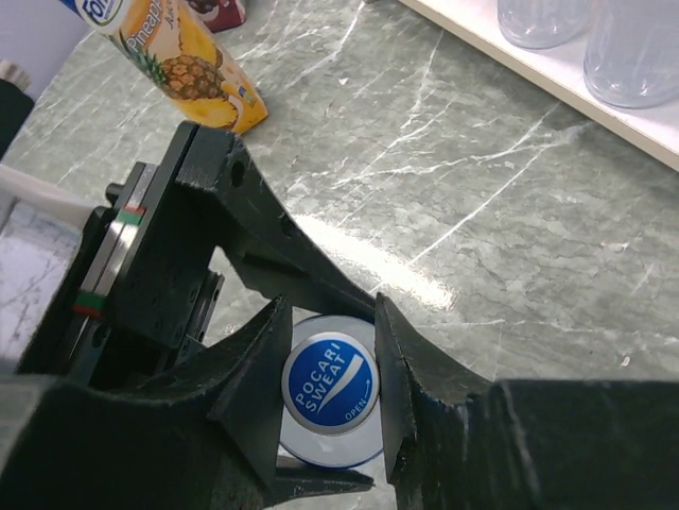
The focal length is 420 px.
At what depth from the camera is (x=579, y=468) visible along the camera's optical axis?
0.030 m

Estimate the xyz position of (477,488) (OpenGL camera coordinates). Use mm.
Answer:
(13, -24, -42)

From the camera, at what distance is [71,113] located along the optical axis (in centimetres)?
61.4

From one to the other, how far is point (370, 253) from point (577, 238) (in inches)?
6.59

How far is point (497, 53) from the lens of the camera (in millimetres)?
330

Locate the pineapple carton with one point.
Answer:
[180, 64]

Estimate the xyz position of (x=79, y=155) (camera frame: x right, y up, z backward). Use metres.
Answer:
(-0.374, 0.135, -0.576)

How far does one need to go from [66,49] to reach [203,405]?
2.838 ft

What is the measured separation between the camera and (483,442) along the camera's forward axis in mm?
40

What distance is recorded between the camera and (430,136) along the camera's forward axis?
0.393 meters

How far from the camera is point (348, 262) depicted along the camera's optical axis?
382 mm

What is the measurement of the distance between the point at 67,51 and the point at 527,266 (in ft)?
2.646

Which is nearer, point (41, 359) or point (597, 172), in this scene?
point (41, 359)

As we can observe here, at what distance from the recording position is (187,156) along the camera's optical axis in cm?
11.8

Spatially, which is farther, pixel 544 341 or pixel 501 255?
pixel 501 255

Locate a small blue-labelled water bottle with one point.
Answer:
[330,388]

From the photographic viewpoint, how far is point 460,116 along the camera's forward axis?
38.8 centimetres

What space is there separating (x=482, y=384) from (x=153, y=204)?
0.093 meters

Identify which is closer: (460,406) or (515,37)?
(460,406)
